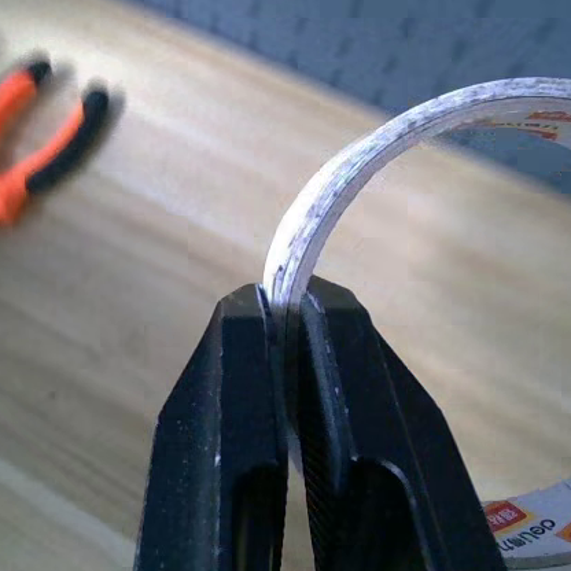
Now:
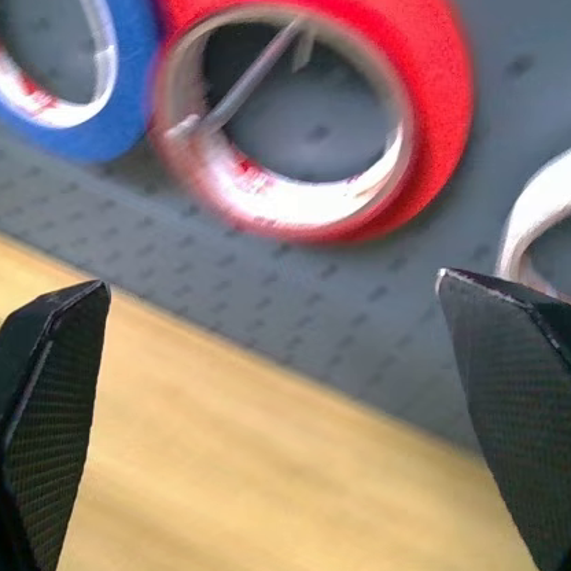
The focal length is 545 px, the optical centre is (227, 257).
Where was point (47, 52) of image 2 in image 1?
out of view
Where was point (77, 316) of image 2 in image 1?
on the gripper
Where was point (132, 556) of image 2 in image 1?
hidden
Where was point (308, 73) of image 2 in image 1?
out of view
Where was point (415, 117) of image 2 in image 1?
out of view
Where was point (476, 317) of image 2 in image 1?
on the gripper
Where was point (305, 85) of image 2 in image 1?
out of view
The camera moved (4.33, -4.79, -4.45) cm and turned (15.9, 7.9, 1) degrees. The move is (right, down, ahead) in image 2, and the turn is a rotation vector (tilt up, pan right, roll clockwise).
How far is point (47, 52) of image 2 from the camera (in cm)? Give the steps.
Same point in image 1: out of view, so can't triangulate
Depth ≈ 23.7 cm
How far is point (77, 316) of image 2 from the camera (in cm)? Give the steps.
Same point in image 1: it moves with the camera, so can't triangulate
Depth ≈ 8.3 cm
